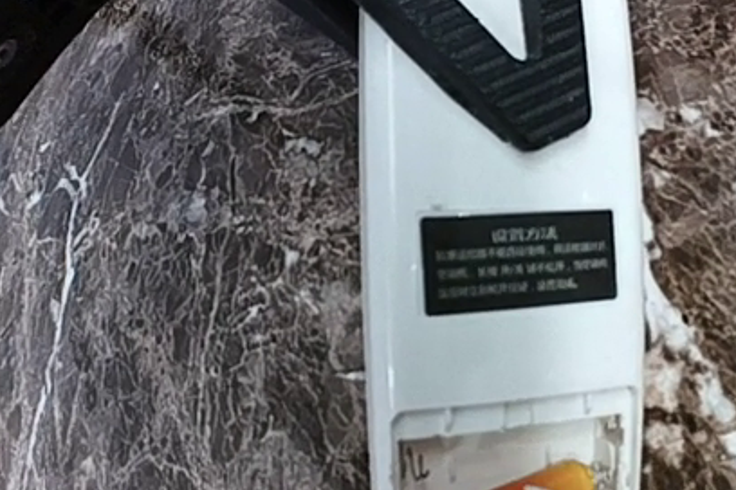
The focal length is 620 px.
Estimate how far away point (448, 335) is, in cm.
10.4
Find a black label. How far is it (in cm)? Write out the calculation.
Pixel: (545, 258)
Edge pixels: (516, 214), (521, 306)
Apparent span = sqrt((521 - 516)**2 + (306 - 214)**2) = 92 px
Physical span ~ 1.6 cm
Depth = focal length * physical span / apparent span = 620 * 1.6 / 92 = 10.8 cm
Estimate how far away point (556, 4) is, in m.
0.102
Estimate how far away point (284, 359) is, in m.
0.175
